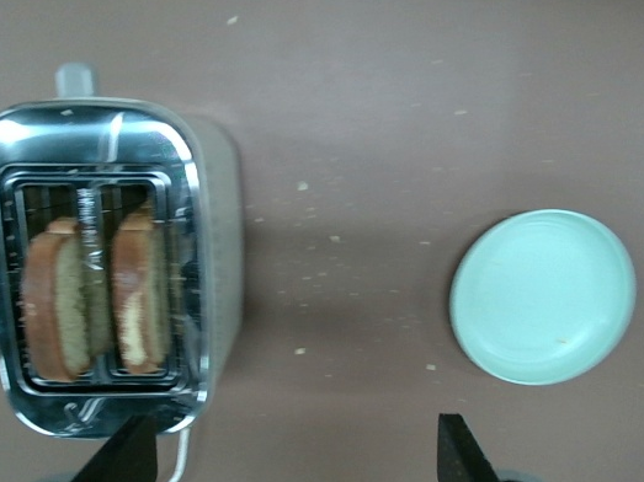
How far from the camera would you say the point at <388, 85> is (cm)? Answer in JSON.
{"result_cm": 48.8}
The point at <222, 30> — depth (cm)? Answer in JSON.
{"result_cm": 47.5}
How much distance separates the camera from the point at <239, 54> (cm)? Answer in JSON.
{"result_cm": 47.9}
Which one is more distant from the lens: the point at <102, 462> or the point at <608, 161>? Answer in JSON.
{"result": "point at <608, 161>"}
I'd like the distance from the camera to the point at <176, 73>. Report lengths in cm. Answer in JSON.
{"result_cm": 48.1}
